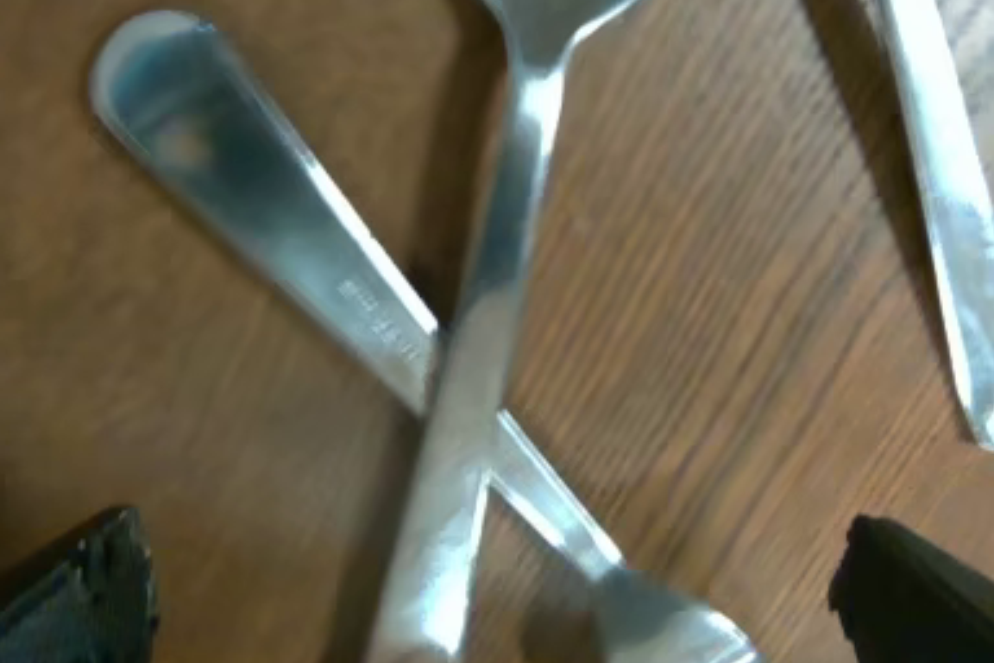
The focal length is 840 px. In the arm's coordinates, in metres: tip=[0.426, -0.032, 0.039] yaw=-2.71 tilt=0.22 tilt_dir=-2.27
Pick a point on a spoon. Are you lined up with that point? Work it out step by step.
Spoon: pixel (182, 107)
Where the gripper would land: (439, 366)
Error right in the picture ≈ -0.036 m
Error up in the picture ≈ 0.044 m
Picture right, in the arm's axes = (cos(yaw), sin(yaw)) = (cos(-2.71), sin(-2.71)) = (-0.908, -0.418)
Picture up, in the arm's axes = (-sin(yaw), cos(yaw)) = (0.418, -0.908)
Move = error right · picture right + error up · picture up = -0.036 · (-0.908, -0.418) + 0.044 · (0.418, -0.908) = (0.051, -0.025) m
Target = tip + move = (0.426, -0.032) + (0.051, -0.025) = (0.477, -0.057) m
Length of the move = √(0.051² + (-0.025)²) = 0.057 m
Lined up (within 0.02 m)? 0.057 ≥ 0.02, so no
